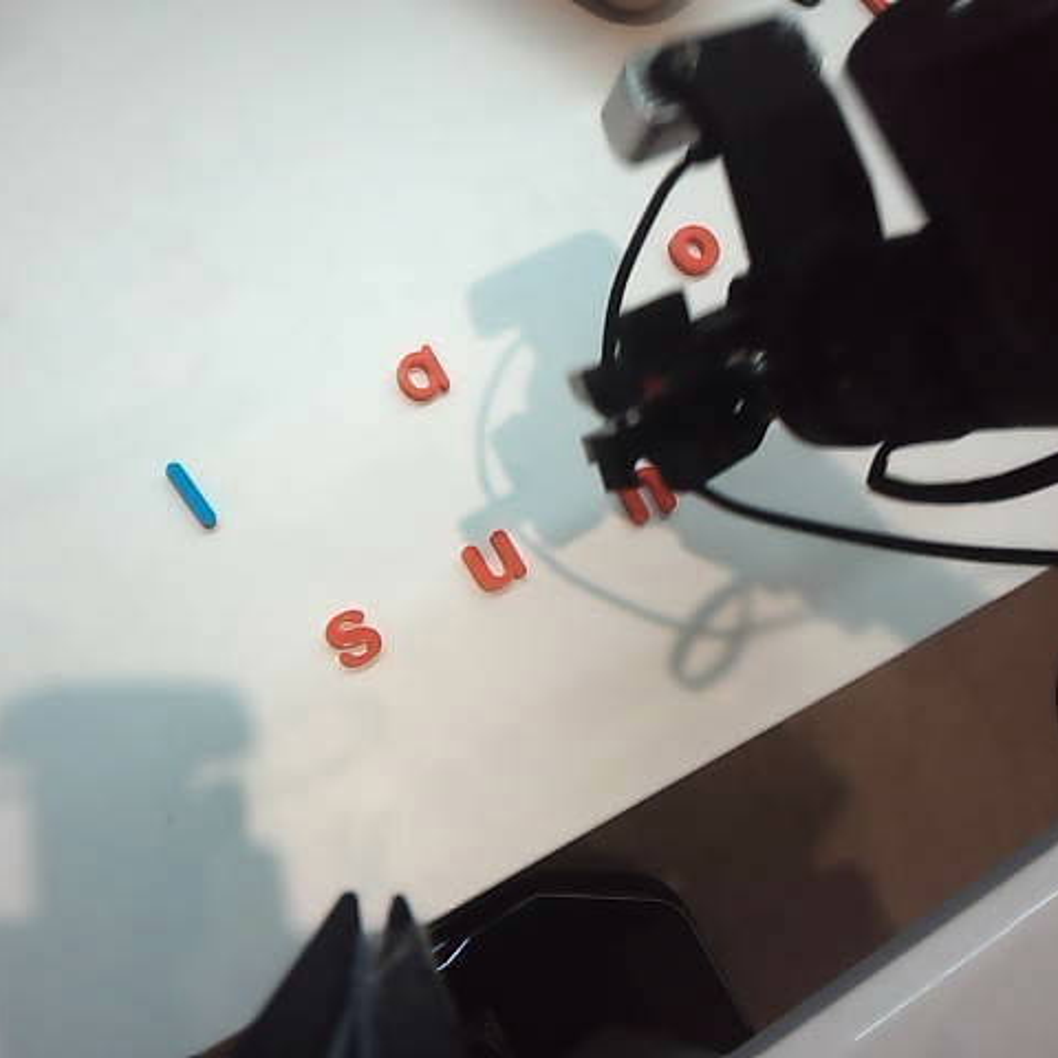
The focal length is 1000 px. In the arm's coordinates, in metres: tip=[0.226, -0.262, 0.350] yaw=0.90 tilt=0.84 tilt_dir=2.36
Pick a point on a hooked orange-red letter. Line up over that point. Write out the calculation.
Hooked orange-red letter: at (358, 640)
Where the gripper would land: (338, 888)
Gap right in the image ≈ 0.001 m
Gap up in the image ≈ 0.098 m
Image right, in the arm's axes = (cos(yaw), sin(yaw)) = (cos(0.90), sin(0.90)) = (0.622, 0.783)
Image up, in the arm's axes = (-sin(yaw), cos(yaw)) = (-0.783, 0.622)
Move = gap right × image right + gap up × image up = 0.001 × (0.622, 0.783) + 0.098 × (-0.783, 0.622) = (-0.076, 0.062) m
Goal = tip + move = (0.226, -0.262) + (-0.076, 0.062) = (0.150, -0.200) m
Distance to move = √((-0.076)² + 0.062²) = 0.098 m
Lined up already (within 0.02 m)? 0.098 ≥ 0.02, so no
